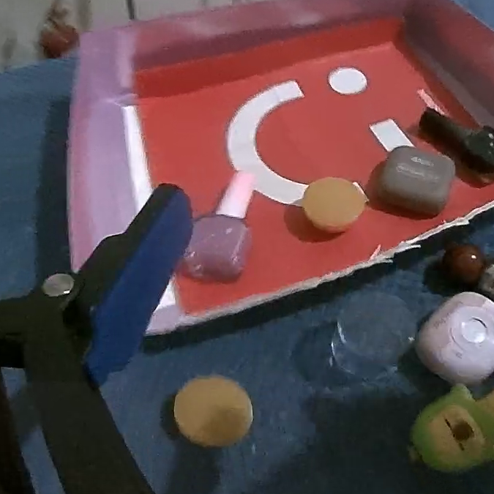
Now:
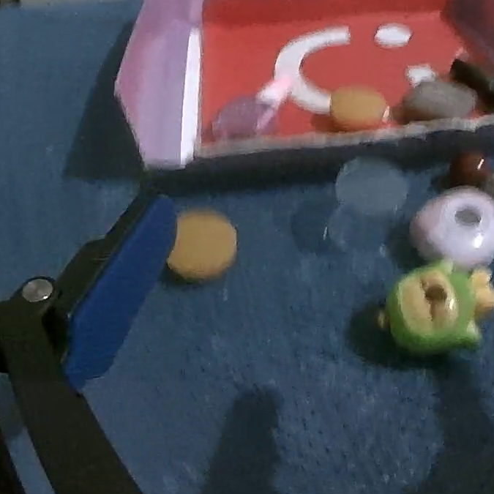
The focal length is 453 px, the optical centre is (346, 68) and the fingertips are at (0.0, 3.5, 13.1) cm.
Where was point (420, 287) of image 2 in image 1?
[445, 427]
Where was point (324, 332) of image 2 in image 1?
[359, 471]
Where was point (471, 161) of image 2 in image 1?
[466, 256]
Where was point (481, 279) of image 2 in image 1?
out of view
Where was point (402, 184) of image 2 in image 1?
[400, 301]
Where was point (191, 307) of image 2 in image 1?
[222, 470]
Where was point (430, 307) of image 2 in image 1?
[459, 443]
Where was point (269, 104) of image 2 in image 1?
[238, 216]
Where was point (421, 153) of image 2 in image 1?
[412, 254]
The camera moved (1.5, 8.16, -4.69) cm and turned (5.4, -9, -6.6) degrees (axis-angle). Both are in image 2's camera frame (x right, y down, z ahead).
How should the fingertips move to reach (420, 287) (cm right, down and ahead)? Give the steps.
Same point in image 1: (445, 427)
Lens distortion: too large to triangulate
Estimated depth: about 17.1 cm
Right of the camera: about 3.1 cm
Down from the camera: about 9.1 cm
Offset = (right, down, depth) - fingertips = (3.1, 9.1, 17.1) - (0.0, 3.5, 13.1) = (3.1, 5.6, 4.0) cm
Is that point where the fingertips would close? no
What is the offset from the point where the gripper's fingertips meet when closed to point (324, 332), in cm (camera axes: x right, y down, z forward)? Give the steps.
Same point in image 1: (359, 471)
Lens distortion: too large to triangulate
Estimated depth: about 17.7 cm
Right of the camera: about -1.0 cm
Down from the camera: about 11.8 cm
Offset = (right, down, depth) - fingertips = (-1.0, 11.8, 17.7) - (0.0, 3.5, 13.1) = (-1.0, 8.3, 4.6) cm
Is that point where the fingertips would close? no
